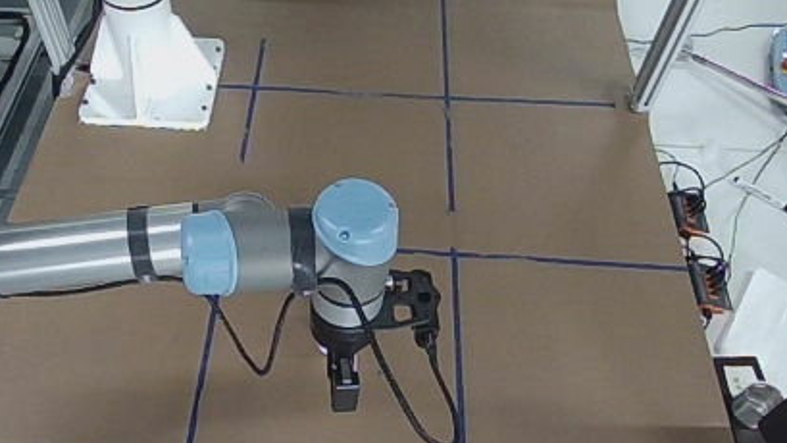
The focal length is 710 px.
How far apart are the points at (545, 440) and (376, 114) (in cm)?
72.3
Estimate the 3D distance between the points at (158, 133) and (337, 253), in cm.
89.0
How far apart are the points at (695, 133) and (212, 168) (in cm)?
105.4
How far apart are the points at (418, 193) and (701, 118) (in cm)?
74.3
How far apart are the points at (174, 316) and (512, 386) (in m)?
0.55
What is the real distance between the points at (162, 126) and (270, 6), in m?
0.45
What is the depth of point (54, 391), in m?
1.09
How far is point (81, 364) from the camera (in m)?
1.12
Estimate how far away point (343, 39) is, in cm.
158.1
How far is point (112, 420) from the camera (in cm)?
106.2
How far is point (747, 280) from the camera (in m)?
1.32
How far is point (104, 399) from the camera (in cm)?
108.3
